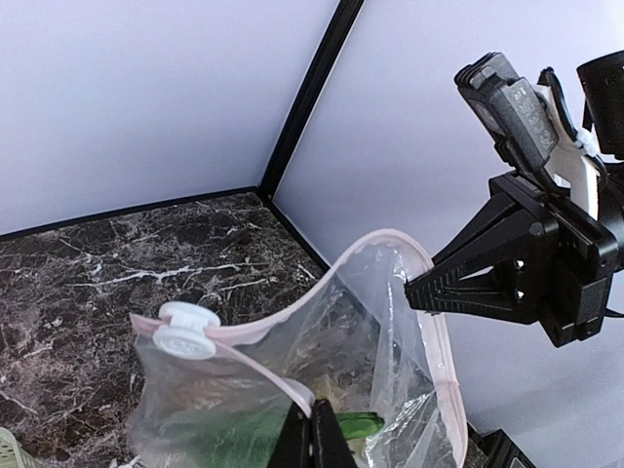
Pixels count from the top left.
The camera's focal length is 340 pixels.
How much distance lies between the spot at pixel (58, 19) and the spot at pixel (399, 265), point to point?
(A) 16 cm
(B) 78 cm
(C) 46 cm
(D) 27 cm
(C)
From this vantage point, how far off is the spot at pixel (58, 19)?
(A) 87 cm
(B) 27 cm
(C) 49 cm
(B)
What's the camera depth reading for the spot at pixel (399, 265)?
(A) 18 cm
(B) 37 cm
(A)
Looking at this photo, what's the depth of the spot at pixel (295, 410)?
(A) 25 cm
(B) 43 cm
(C) 14 cm
(D) 8 cm
(D)
Which is further into the scene, the spot at pixel (559, 298) or the spot at pixel (309, 72)?
(A) the spot at pixel (309, 72)
(B) the spot at pixel (559, 298)
(A)
What is the distance between the camera and the spot at pixel (385, 134)?
(A) 8 cm
(B) 56 cm
(C) 29 cm
(D) 15 cm
(B)
How far is the spot at pixel (580, 157) from me, looking through this camera?
(A) 11 cm
(B) 6 cm
(A)
